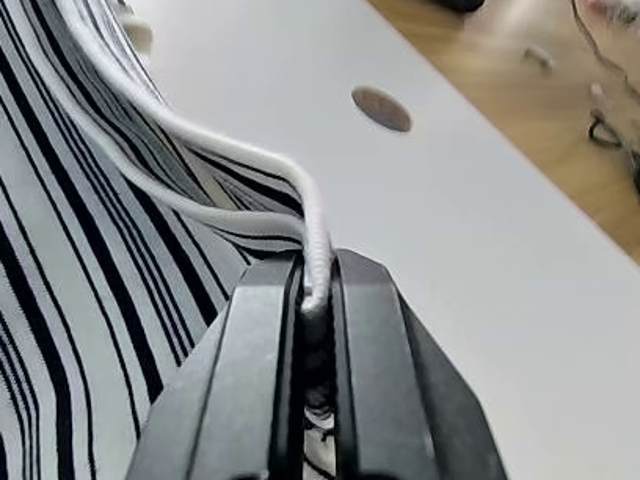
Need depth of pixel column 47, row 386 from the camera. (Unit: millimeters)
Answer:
133 mm
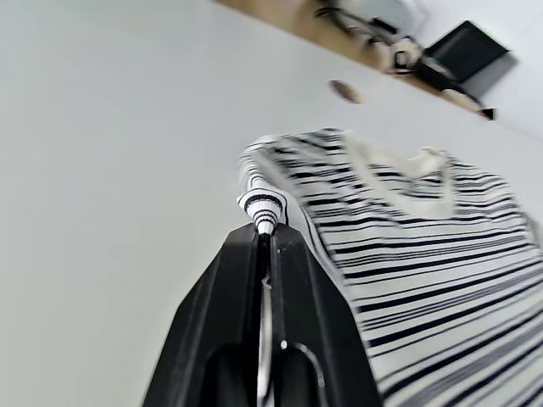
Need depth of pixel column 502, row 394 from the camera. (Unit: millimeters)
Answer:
144 mm
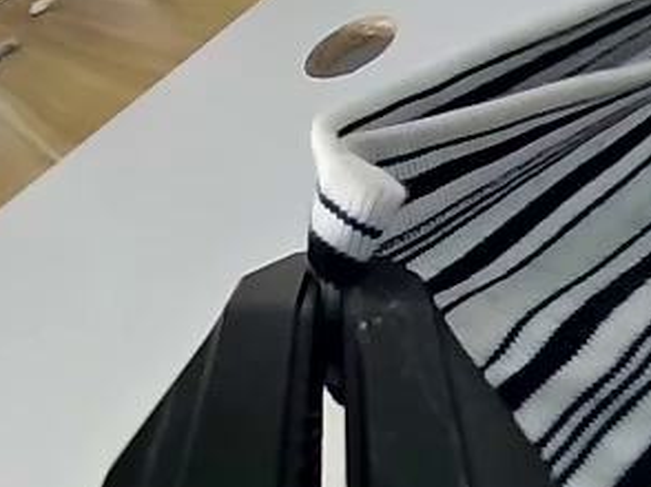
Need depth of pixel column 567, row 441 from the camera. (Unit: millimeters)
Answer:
133 mm
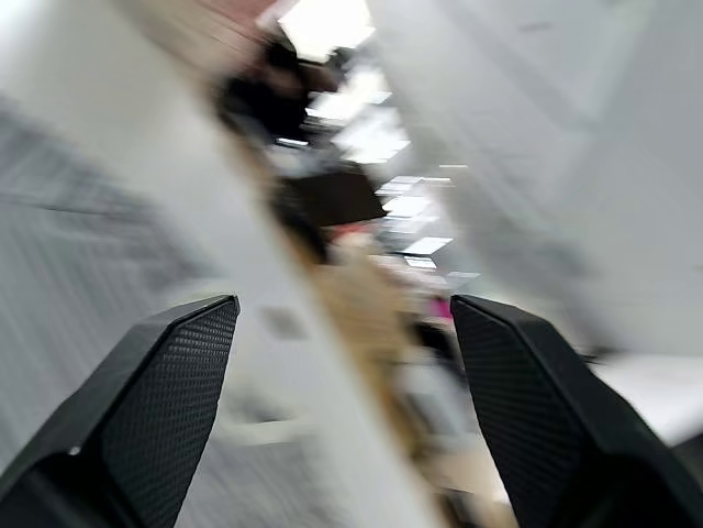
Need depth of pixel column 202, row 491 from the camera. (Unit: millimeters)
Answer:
194 mm
